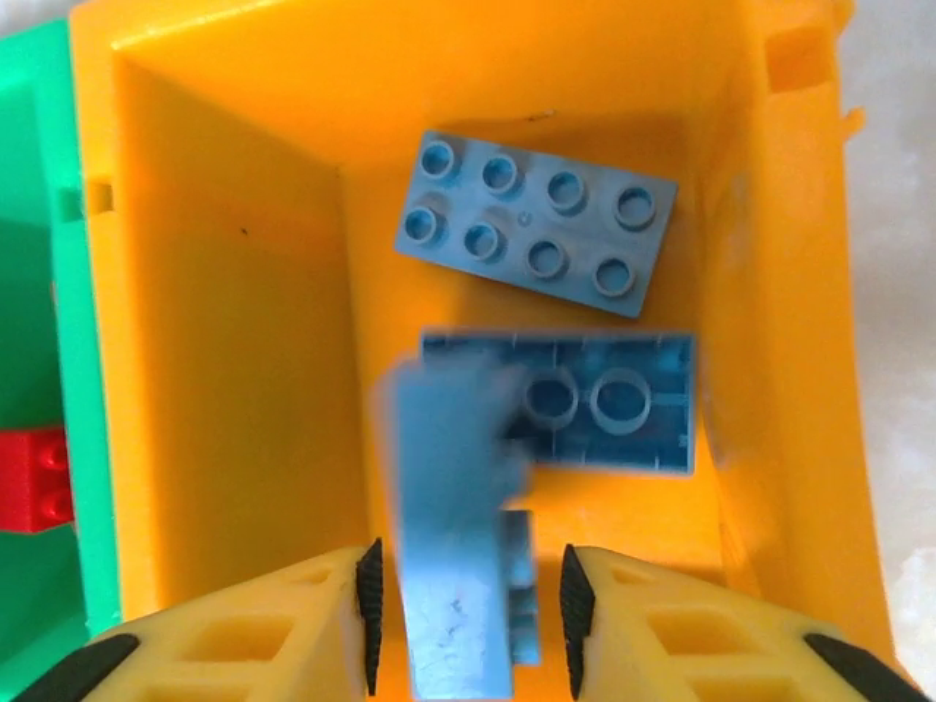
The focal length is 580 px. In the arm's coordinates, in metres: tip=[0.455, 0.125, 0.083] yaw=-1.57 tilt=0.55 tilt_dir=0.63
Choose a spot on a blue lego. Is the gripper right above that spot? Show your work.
Blue lego: pixel (465, 569)
Where the gripper would land: (484, 561)
Offset right in the image ~ -0.004 m
Offset up in the image ~ -0.002 m
Image right, in the arm's axes = (cos(yaw), sin(yaw)) = (cos(-1.57), sin(-1.57)) = (0.001, -1.000)
Image up, in the arm's axes = (-sin(yaw), cos(yaw)) = (1.000, 0.001)
Move = offset right * image right + offset up * image up = -0.004 * (0.001, -1.000) + (-0.002) * (1.000, 0.001) = (-0.002, 0.004) m
New position = tip + move = (0.455, 0.125) + (-0.002, 0.004) = (0.453, 0.129) m
Length of the move = sqrt((-0.002)**2 + 0.004**2) = 0.004 m
Lined up (within 0.02 m)? 0.004 < 0.02, so yes
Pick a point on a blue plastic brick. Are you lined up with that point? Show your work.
Blue plastic brick: pixel (550, 225)
Where the gripper would land: (484, 561)
Offset right in the image ~ 0.003 m
Offset up in the image ~ 0.065 m
Image right, in the arm's axes = (cos(yaw), sin(yaw)) = (cos(-1.57), sin(-1.57)) = (0.001, -1.000)
Image up, in the arm's axes = (-sin(yaw), cos(yaw)) = (1.000, 0.001)
Move = offset right * image right + offset up * image up = 0.003 * (0.001, -1.000) + 0.065 * (1.000, 0.001) = (0.065, -0.003) m
New position = tip + move = (0.455, 0.125) + (0.065, -0.003) = (0.520, 0.122) m
Length of the move = sqrt(0.065**2 + (-0.003)**2) = 0.065 m
Lined up (within 0.02 m)? 0.065 >= 0.02, so no
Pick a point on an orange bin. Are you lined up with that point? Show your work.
Orange bin: pixel (252, 130)
Where the gripper would land: (484, 561)
Offset right in the image ~ -0.060 m
Offset up in the image ~ 0.086 m
Image right, in the arm's axes = (cos(yaw), sin(yaw)) = (cos(-1.57), sin(-1.57)) = (0.001, -1.000)
Image up, in the arm's axes = (-sin(yaw), cos(yaw)) = (1.000, 0.001)
Move = offset right * image right + offset up * image up = -0.060 * (0.001, -1.000) + 0.086 * (1.000, 0.001) = (0.086, 0.060) m
New position = tip + move = (0.455, 0.125) + (0.086, 0.060) = (0.541, 0.185) m
Length of the move = sqrt(0.086**2 + 0.060**2) = 0.105 m
Lined up (within 0.02 m)? 0.105 >= 0.02, so no
